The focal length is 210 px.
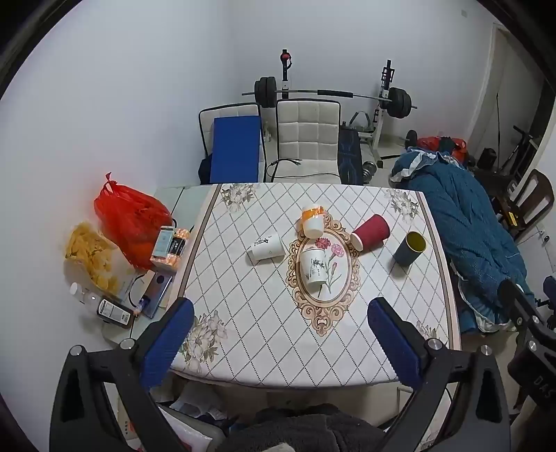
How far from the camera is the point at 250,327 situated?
541 mm

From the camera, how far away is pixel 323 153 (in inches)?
54.72

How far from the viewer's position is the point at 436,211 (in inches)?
49.55

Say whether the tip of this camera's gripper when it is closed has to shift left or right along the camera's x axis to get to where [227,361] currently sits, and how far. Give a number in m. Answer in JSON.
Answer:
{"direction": "left", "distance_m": 0.139}

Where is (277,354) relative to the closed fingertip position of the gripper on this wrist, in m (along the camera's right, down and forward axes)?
(-0.007, 0.274, 0.365)

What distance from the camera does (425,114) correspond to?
1.884 metres

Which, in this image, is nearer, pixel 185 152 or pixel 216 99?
pixel 185 152

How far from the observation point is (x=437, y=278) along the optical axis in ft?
1.876

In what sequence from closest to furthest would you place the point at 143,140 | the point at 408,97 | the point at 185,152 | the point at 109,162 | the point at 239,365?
the point at 239,365, the point at 109,162, the point at 143,140, the point at 185,152, the point at 408,97

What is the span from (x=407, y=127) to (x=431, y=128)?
37.4 centimetres

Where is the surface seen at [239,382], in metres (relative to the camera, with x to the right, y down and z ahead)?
(-0.107, 0.387, 0.460)

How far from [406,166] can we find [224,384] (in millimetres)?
1995

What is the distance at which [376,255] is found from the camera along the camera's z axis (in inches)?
25.21

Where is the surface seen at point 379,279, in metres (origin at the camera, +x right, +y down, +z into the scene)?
(0.305, 0.131, 0.596)

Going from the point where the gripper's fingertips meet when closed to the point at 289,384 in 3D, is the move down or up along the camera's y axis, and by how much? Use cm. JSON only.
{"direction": "down", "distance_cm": 34.1}

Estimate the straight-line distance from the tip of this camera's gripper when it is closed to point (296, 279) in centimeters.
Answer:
49.6

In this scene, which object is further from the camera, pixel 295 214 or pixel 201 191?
pixel 201 191

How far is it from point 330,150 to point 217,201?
93.2 centimetres

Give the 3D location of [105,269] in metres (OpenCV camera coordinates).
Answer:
(-0.549, 0.106, 0.500)

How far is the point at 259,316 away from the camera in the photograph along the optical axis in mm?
559

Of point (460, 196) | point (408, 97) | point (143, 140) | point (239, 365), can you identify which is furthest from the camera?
point (408, 97)

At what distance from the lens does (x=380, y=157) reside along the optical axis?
2.142 m

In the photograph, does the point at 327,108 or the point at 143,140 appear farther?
the point at 327,108

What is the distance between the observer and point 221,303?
1.918ft

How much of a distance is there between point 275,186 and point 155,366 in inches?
32.21

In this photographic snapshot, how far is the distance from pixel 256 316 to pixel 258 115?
45.69 inches

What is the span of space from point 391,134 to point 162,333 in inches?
117.32
